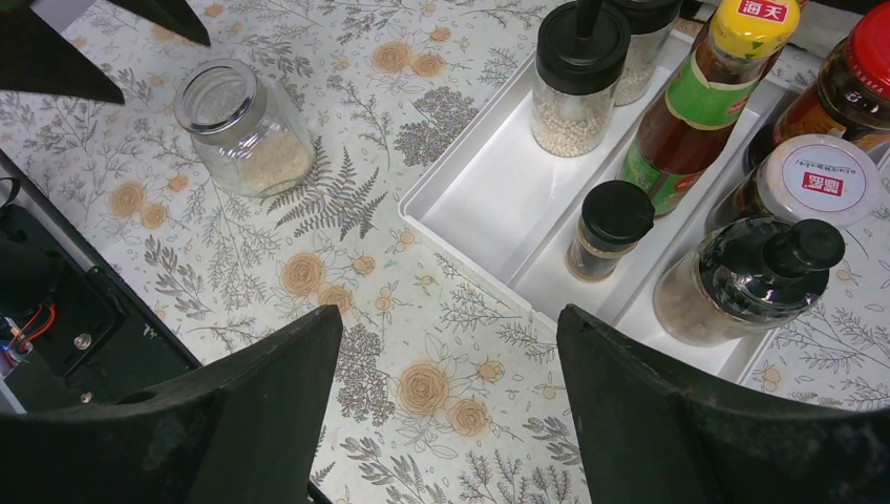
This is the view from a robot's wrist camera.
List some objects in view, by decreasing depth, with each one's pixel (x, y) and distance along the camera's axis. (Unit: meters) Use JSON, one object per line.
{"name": "white plastic tray", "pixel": [507, 208], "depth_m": 0.391}
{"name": "small spice jar", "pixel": [245, 127], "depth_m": 0.344}
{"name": "small spice jar", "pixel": [580, 54], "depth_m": 0.299}
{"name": "small spice jar", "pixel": [615, 215], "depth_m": 0.267}
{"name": "small spice jar", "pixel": [825, 177], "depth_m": 0.265}
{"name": "jar with red lid", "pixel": [849, 98], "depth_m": 0.262}
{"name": "sauce bottle", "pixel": [691, 123], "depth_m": 0.252}
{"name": "small spice jar", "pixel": [750, 277], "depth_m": 0.238}

